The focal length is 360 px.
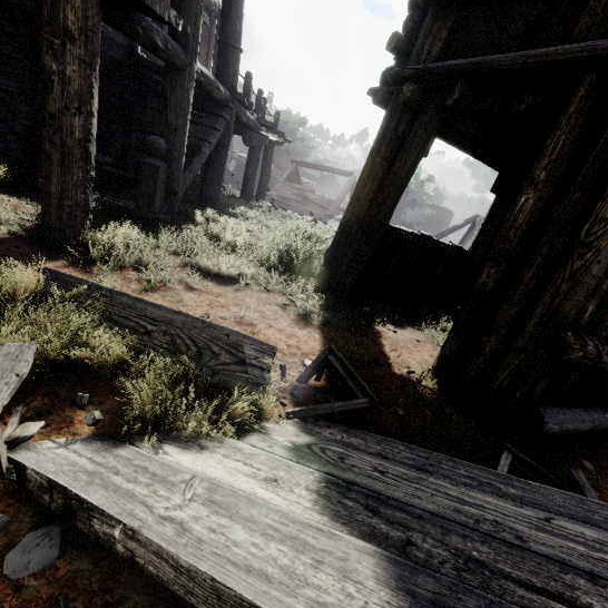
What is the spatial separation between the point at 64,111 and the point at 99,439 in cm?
308

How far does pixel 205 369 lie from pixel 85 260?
2147mm

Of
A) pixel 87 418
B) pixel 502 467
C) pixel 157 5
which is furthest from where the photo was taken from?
pixel 157 5

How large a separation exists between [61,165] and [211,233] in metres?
2.58

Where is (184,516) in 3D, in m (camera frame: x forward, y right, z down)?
(1.11, -0.38, 0.68)

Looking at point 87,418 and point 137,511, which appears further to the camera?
point 87,418

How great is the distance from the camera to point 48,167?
11.2ft

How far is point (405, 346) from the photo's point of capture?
4.24 m

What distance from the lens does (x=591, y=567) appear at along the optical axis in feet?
3.48

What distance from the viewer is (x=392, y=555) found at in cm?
100

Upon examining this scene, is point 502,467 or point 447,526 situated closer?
point 447,526

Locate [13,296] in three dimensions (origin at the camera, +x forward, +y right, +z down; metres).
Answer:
(2.33, -1.90, -0.04)

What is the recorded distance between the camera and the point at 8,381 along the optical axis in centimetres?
149

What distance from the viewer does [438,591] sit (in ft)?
2.86

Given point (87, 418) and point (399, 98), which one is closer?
point (87, 418)

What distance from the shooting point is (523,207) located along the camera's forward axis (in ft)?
10.2

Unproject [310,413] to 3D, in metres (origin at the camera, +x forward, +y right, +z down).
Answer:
(2.30, 0.04, 0.72)

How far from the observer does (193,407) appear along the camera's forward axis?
2.13m

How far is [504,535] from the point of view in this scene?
1183 mm

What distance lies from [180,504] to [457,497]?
108cm

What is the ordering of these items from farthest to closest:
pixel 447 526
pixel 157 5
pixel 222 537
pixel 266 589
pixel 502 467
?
pixel 157 5 > pixel 502 467 > pixel 447 526 > pixel 222 537 > pixel 266 589

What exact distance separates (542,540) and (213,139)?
7.12 metres

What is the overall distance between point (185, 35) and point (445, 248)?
17.1 ft
